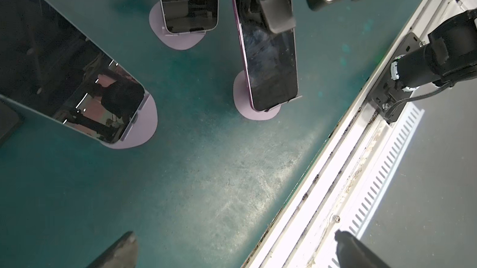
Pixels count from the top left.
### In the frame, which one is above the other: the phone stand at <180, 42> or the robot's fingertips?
the phone stand at <180, 42>

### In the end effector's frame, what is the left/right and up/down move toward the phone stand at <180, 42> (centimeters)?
8.2 to the left / 5.7 up

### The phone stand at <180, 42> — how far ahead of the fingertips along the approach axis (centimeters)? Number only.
27.8

